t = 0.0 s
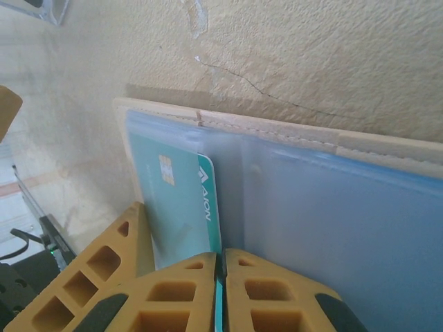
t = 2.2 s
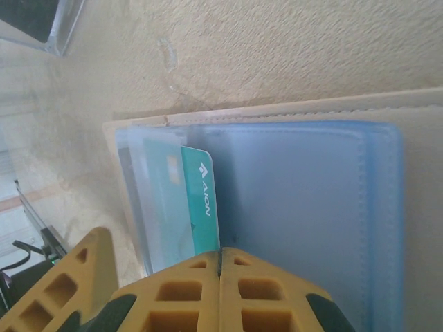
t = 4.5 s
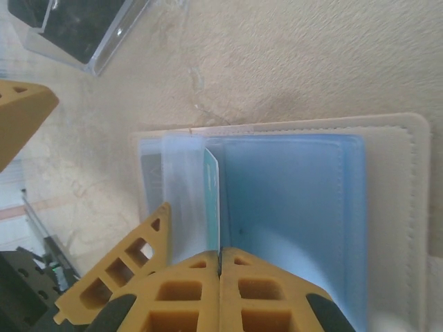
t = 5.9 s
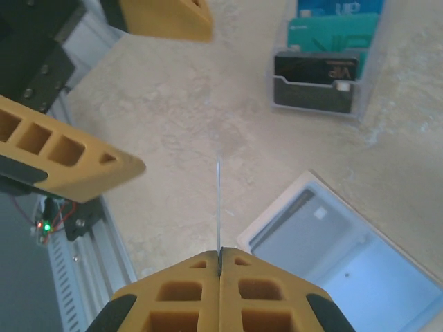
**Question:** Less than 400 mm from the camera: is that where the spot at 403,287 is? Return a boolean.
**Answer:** true

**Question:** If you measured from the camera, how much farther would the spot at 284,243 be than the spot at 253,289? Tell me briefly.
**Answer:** Close to 192 mm.

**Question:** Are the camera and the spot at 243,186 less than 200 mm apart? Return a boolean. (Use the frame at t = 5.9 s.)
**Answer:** false

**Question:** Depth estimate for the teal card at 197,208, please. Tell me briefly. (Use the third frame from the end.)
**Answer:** The depth is 106 mm.

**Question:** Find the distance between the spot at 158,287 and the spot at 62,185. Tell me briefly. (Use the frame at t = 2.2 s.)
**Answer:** Best guess: 283 mm.

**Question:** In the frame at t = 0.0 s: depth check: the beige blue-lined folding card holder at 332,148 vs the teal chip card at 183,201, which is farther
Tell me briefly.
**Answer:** I think the teal chip card.

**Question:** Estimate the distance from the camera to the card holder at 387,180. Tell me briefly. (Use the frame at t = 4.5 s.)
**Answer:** 82 mm or so.

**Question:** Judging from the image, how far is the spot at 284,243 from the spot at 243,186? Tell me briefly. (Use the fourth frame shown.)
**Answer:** The distance is about 81 mm.

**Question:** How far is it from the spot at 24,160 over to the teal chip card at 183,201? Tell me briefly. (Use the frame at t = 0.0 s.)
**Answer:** About 453 mm apart.

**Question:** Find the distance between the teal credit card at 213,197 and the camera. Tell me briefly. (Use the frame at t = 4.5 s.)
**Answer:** Maybe 129 mm.

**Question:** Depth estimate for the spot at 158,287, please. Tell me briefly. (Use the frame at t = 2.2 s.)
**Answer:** Roughly 67 mm from the viewpoint.

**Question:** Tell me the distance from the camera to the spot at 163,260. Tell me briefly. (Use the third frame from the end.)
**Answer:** 151 mm.

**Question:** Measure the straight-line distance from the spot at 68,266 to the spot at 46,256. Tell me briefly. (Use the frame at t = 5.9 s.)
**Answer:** About 63 mm.

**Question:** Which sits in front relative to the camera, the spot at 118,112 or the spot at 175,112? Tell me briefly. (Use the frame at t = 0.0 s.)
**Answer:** That would be the spot at 175,112.

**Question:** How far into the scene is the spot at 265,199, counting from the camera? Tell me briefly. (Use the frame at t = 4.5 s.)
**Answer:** Approximately 115 mm.

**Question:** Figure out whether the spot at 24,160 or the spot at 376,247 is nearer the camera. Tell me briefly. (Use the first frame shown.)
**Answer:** Looks like the spot at 376,247.

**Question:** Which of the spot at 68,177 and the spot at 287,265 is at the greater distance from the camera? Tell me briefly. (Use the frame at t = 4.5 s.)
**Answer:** the spot at 68,177

